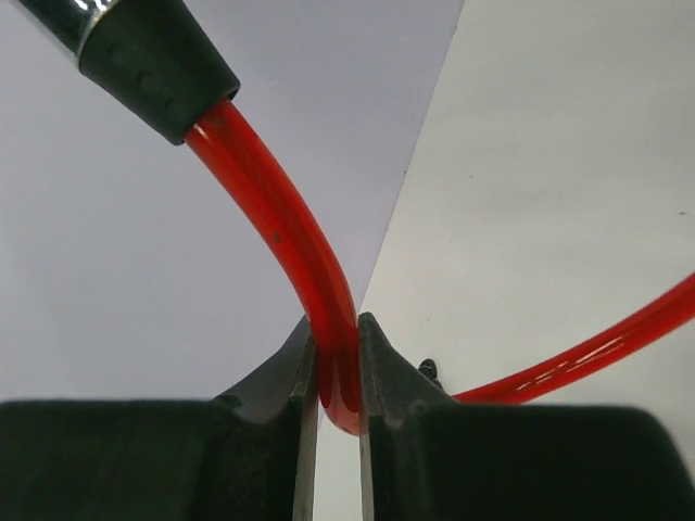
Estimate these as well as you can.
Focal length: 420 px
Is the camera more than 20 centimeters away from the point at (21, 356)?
Yes.
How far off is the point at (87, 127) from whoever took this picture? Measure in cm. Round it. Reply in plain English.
The distance from the camera to the point at (87, 127) is 48 centimeters.
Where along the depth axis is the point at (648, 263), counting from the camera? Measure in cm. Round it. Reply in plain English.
The point at (648, 263) appears at a camera distance of 28 centimeters.
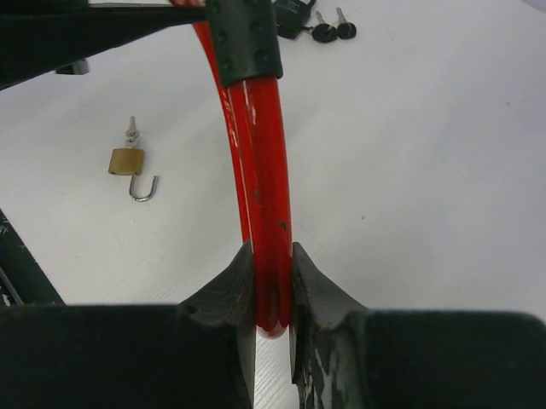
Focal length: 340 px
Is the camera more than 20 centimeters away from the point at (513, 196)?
Yes.
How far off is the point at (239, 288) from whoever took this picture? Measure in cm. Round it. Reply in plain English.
The distance from the camera to the point at (239, 288) is 9 centimeters.
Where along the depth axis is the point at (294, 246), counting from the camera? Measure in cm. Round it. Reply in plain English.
The point at (294, 246) appears at a camera distance of 14 centimeters.
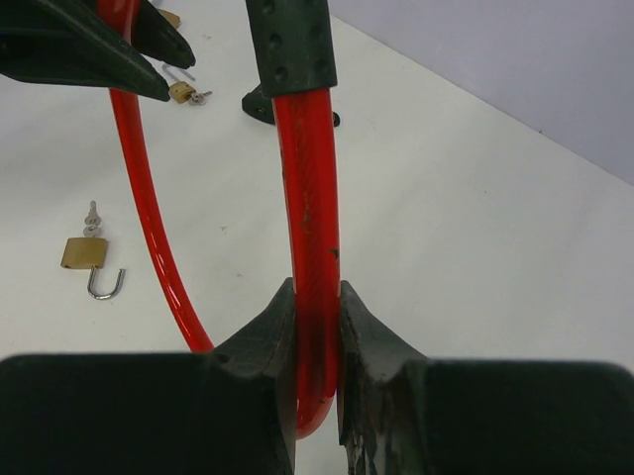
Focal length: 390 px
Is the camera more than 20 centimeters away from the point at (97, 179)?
Yes.
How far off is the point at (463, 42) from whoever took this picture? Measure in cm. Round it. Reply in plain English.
The distance from the camera to the point at (463, 42) is 56 centimeters.
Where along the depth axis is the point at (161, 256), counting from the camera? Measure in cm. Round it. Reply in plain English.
The point at (161, 256) appears at a camera distance of 19 centimeters.
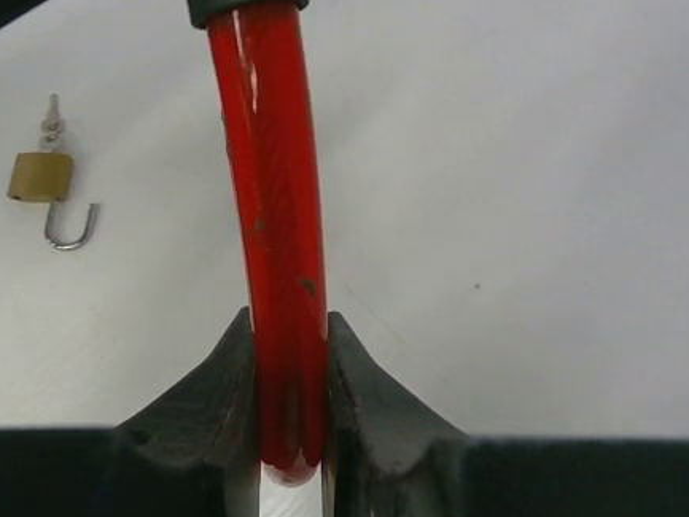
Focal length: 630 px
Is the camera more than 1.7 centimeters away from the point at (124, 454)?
Yes.
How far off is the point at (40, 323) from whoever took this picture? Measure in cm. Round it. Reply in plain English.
The distance from the camera to the point at (40, 323) is 36 centimeters.
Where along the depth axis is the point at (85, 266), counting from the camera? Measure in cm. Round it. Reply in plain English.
The point at (85, 266) appears at a camera distance of 38 centimeters.
